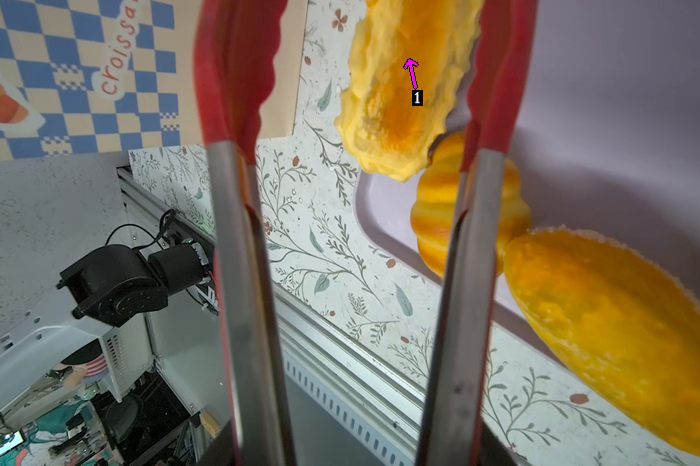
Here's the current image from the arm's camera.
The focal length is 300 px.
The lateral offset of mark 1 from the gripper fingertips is 3.0 centimeters right.
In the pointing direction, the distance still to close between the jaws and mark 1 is 11.6 centimeters.
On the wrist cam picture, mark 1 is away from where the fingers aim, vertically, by 9.0 centimeters up.
